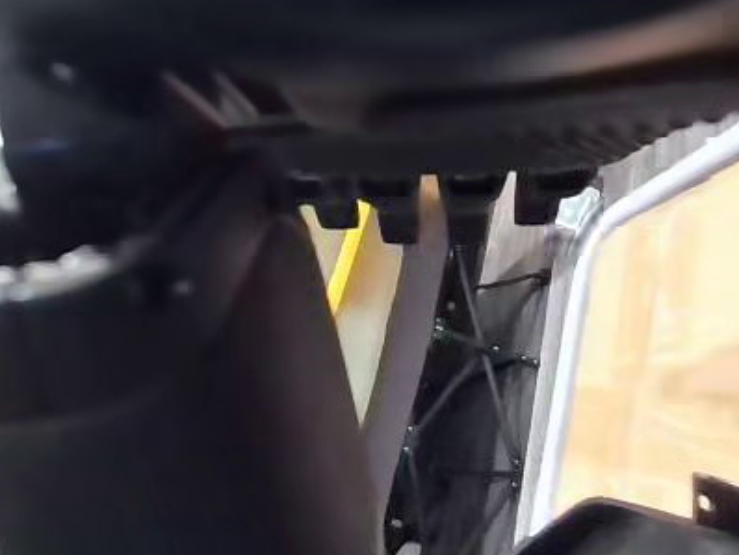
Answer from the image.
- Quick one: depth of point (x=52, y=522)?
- approx. 5.0 centimeters
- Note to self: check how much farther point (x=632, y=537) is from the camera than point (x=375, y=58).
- approx. 11.0 centimeters
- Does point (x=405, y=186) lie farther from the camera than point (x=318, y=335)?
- yes
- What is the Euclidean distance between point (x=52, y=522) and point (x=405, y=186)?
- approx. 7.9 centimeters
